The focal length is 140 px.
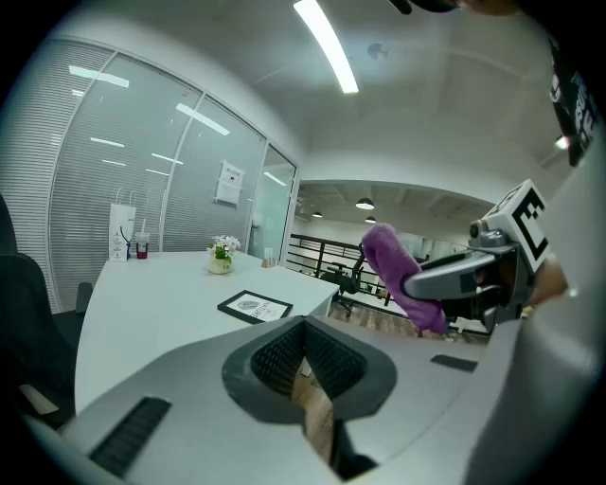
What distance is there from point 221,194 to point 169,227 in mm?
703

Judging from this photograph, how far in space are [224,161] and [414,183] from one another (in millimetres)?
2804

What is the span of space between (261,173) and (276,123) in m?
0.97

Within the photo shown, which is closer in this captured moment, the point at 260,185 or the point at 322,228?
the point at 260,185

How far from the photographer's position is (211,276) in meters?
0.62

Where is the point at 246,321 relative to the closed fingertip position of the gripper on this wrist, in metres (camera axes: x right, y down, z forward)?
(-0.165, 0.164, 0.246)

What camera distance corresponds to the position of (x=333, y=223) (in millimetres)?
4366

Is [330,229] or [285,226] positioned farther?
[330,229]

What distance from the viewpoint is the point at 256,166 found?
6.298 ft

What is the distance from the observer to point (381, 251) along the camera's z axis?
141mm

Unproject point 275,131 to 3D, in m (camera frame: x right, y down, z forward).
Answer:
(-0.469, -1.892, 2.015)

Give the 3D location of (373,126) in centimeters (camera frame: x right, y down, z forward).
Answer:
(137.5, -229.7, 216.3)

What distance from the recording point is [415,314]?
119 mm

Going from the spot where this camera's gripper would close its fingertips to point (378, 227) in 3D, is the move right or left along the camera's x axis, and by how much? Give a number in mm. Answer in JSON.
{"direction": "right", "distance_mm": 76}

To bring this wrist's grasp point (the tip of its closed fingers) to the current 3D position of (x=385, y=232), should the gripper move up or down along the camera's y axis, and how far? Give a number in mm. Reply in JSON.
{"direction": "up", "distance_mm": 66}

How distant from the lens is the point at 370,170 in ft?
7.34

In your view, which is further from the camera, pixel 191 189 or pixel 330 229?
pixel 330 229

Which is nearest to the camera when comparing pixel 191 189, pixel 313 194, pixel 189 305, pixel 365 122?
pixel 189 305

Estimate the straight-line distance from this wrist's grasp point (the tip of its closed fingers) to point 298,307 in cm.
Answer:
43.3

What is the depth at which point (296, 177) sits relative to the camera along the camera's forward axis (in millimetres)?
2822

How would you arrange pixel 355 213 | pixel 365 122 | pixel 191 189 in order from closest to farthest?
pixel 191 189
pixel 365 122
pixel 355 213

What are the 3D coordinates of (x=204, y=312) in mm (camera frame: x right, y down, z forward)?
(-290, 200, 348)

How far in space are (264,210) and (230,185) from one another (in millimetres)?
939

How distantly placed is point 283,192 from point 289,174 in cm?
39.8

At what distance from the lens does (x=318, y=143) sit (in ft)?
8.99

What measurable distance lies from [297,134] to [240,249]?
8.232 feet

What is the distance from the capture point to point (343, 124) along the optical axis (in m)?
2.46
